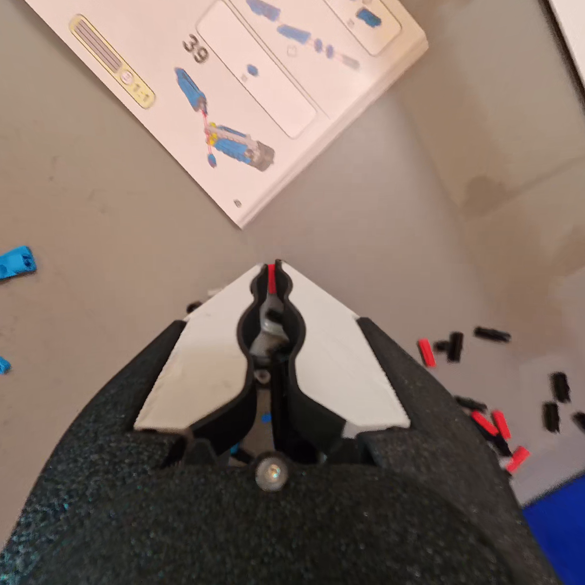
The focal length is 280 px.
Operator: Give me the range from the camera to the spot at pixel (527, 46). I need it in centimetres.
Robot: 14.2
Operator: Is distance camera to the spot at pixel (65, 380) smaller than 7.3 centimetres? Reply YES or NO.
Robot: NO.
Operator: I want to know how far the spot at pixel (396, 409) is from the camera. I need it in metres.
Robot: 0.068
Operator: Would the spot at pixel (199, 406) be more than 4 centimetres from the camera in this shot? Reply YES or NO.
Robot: YES.
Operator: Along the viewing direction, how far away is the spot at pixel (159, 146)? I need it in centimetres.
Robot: 14.6
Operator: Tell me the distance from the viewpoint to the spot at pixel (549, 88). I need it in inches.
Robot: 5.7
